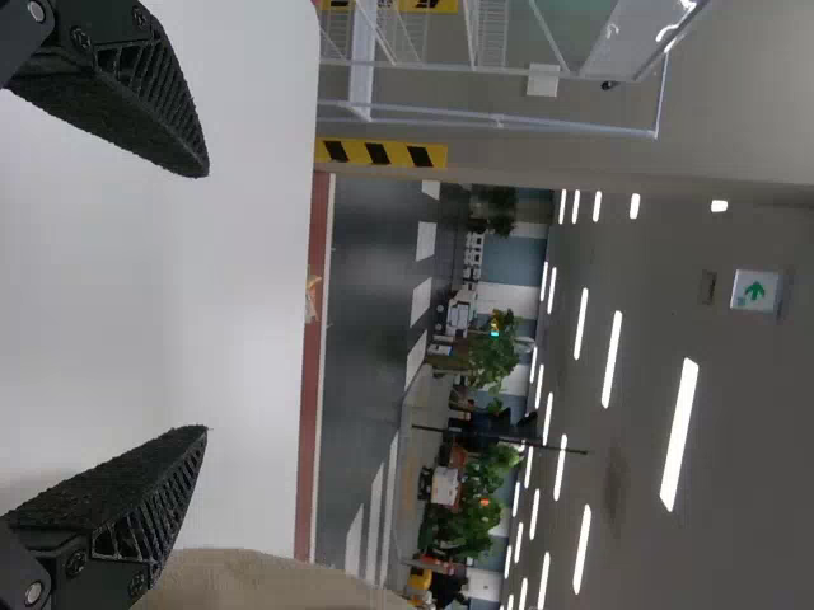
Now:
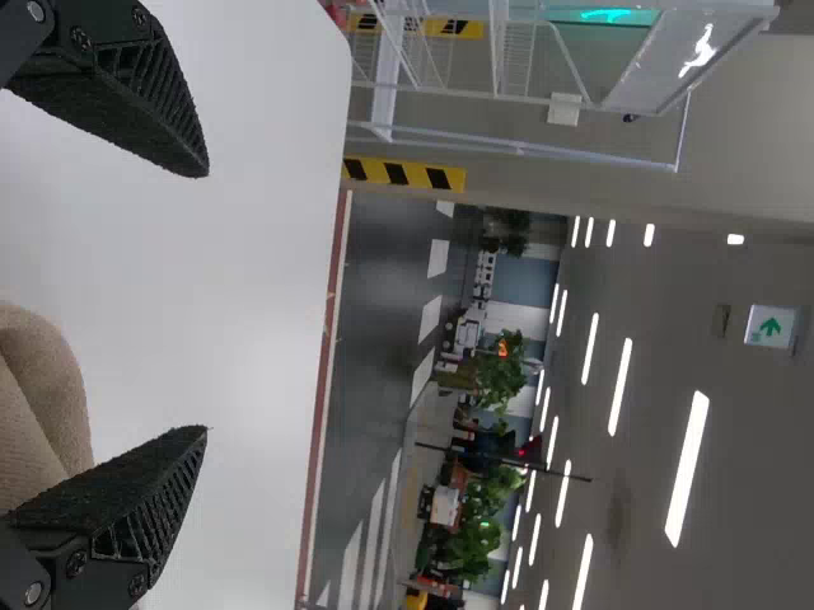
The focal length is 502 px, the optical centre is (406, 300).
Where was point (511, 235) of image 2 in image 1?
[498, 215]
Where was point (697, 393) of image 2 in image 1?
[687, 360]
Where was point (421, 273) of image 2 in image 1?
[410, 257]
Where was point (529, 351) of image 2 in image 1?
[521, 330]
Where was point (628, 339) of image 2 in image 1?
[618, 312]
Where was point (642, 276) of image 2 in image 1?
[629, 249]
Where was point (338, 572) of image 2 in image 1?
[342, 556]
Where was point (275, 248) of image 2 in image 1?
[246, 215]
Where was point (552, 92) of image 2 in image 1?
[530, 62]
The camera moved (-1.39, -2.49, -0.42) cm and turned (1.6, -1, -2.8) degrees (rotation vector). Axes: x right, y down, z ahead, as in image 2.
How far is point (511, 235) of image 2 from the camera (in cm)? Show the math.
Same point in image 1: (498, 215)
Lens distortion: small
Corrected for the turn = (498, 215) rotated by (-1.6, 1, 2.8) degrees = (510, 234)
Parallax in x = 510 - 511 = -1 px, too small to triangulate
Depth: about 1124.9 cm
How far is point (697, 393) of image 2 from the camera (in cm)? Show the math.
Same point in image 1: (687, 360)
Lens distortion: small
Corrected for the turn = (687, 360) rotated by (-1.6, 1, 2.8) degrees = (696, 389)
Parallax in y = 389 - 393 = -4 px, too small to triangulate
Depth: about 393.9 cm
